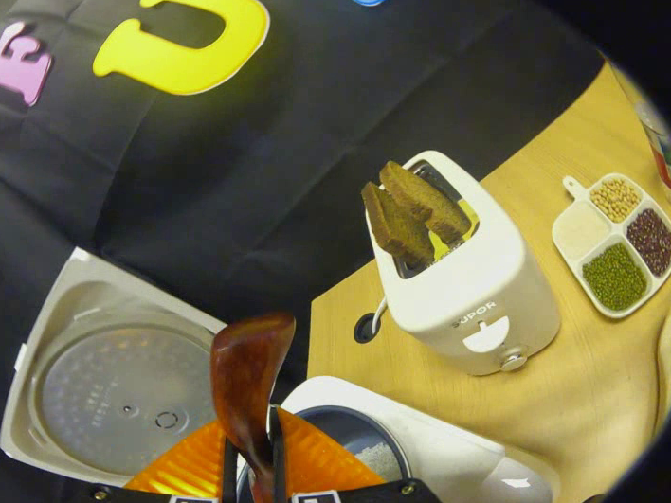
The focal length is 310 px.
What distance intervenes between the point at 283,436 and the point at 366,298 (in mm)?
475

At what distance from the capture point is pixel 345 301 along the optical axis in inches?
24.42

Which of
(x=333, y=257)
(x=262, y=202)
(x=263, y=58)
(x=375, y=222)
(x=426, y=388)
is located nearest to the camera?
(x=375, y=222)

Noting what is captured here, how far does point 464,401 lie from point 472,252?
0.703 ft

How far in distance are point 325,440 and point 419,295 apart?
172 mm

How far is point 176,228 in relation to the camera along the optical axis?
0.662 metres

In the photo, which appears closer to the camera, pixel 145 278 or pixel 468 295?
pixel 468 295

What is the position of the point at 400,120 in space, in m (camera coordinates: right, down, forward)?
(0.149, -0.298, 0.557)

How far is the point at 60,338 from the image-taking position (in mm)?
148

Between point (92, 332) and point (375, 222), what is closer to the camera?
point (92, 332)

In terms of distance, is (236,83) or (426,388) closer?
(426,388)

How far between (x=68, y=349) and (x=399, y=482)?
0.245 metres

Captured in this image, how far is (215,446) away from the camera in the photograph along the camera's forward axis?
85 millimetres

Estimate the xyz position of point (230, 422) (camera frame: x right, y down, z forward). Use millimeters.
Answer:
(-34, 69, 87)

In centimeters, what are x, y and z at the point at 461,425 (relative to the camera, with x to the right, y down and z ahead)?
(16.7, 21.7, 28.0)

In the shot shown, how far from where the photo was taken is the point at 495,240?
217 mm

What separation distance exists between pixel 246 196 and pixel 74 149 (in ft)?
1.604

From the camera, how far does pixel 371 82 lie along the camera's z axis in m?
0.507

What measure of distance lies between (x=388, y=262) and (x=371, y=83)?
0.437 meters

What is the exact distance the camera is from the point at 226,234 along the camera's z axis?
67.8 cm

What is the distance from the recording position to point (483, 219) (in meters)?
0.237

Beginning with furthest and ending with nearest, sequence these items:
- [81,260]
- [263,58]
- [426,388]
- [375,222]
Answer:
1. [263,58]
2. [426,388]
3. [375,222]
4. [81,260]

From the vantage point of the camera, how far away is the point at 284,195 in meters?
0.636
